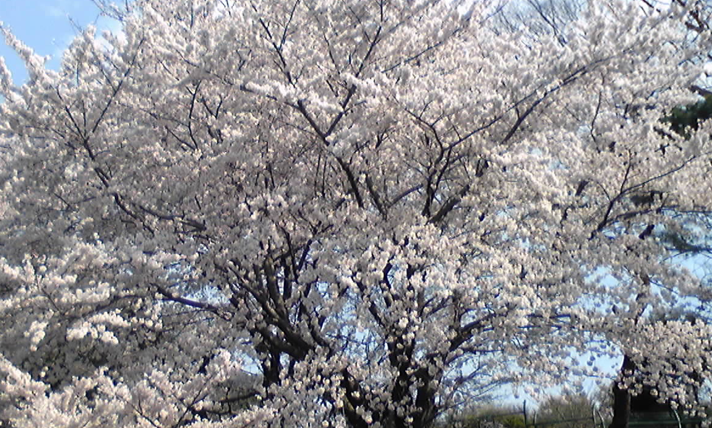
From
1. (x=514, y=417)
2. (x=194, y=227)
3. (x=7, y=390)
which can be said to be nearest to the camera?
(x=7, y=390)

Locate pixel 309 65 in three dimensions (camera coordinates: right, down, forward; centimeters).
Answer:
(-48, -153, 988)

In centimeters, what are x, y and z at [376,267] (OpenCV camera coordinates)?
(19, 50, 901)

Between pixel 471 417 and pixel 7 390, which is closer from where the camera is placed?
pixel 7 390

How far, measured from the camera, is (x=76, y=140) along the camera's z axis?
10.3m

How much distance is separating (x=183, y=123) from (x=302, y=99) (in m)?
1.97

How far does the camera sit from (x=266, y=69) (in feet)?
32.6

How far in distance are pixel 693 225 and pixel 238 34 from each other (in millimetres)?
5900

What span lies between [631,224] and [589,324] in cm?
195

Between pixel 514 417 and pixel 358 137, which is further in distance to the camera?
pixel 514 417

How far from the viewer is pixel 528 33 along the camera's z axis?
43.6 ft

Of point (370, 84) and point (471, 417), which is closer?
point (370, 84)

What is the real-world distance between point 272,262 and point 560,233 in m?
3.06

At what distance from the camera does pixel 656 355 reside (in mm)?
10077

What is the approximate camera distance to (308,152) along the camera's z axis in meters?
10.4

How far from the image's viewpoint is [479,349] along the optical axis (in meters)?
10.4

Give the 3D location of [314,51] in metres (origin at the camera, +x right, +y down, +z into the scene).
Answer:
(-0.44, -1.68, 10.01)

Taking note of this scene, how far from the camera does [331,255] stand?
9.56 metres

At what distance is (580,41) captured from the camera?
9.83 m

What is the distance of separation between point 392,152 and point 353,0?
5.66ft

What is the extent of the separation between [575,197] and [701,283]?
277cm

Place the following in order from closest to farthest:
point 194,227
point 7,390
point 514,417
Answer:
point 7,390 < point 194,227 < point 514,417

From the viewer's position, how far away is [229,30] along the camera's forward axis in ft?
32.3
